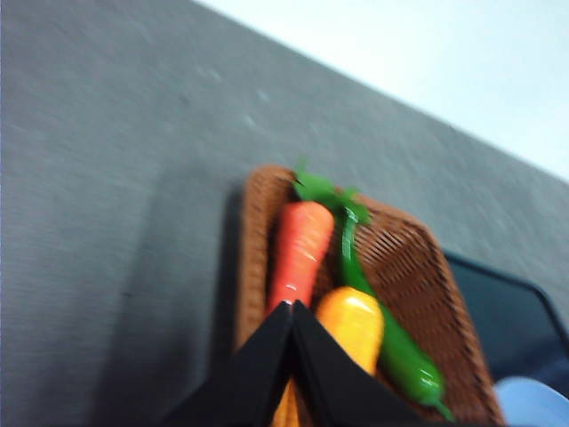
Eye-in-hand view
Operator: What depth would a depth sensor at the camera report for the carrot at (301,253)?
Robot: 29.4 centimetres or so.
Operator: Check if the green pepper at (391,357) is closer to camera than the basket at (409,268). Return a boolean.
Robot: True
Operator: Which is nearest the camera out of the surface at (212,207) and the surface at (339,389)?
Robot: Looks like the surface at (339,389).
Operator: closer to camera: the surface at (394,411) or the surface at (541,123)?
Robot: The surface at (394,411) is closer to the camera.
